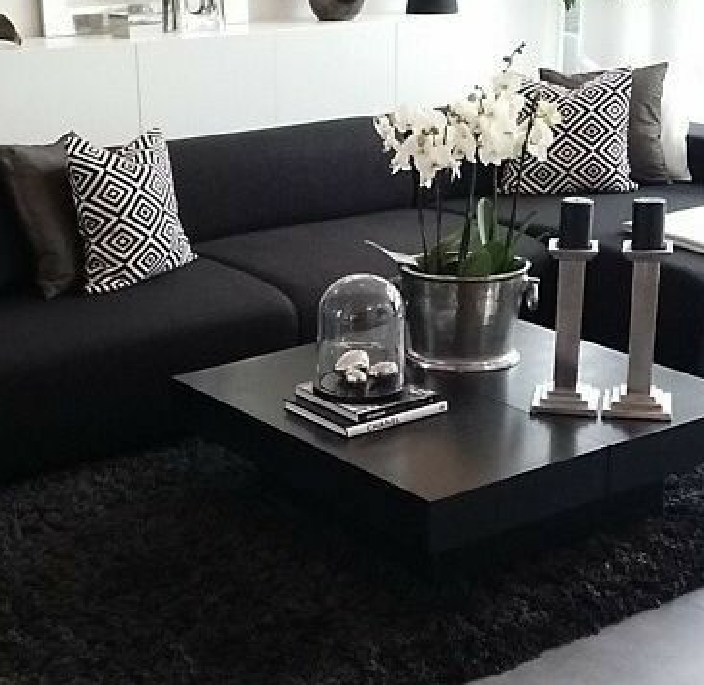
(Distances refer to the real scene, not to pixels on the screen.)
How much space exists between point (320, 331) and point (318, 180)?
1548 mm

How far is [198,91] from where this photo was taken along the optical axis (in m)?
4.72

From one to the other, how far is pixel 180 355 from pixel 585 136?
5.86 ft

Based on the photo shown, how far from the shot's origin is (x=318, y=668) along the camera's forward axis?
2.60 m

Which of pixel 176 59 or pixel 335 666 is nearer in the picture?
pixel 335 666

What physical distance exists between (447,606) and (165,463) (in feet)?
3.18

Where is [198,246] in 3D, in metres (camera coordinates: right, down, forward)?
(-0.46, -0.29, 4.22)

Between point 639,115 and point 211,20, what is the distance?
155 centimetres

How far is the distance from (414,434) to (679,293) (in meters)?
1.34

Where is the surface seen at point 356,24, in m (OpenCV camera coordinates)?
(0.02, -1.17, 5.10)

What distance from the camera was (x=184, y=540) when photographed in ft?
10.1

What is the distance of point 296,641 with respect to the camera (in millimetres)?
2692

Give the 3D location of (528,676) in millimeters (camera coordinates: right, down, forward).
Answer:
(322, 607, 2625)

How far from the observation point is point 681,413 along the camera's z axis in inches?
118

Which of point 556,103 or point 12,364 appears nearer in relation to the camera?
point 12,364

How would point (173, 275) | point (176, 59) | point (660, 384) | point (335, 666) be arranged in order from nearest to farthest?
point (335, 666) → point (660, 384) → point (173, 275) → point (176, 59)

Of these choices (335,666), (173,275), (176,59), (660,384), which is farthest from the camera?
(176,59)

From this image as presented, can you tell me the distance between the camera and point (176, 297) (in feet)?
12.0

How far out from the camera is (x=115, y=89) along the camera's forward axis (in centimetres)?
452

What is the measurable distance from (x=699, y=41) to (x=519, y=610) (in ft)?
14.8

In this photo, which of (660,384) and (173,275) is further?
(173,275)

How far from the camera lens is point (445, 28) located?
5368mm

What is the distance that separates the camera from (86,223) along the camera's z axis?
3.66 m
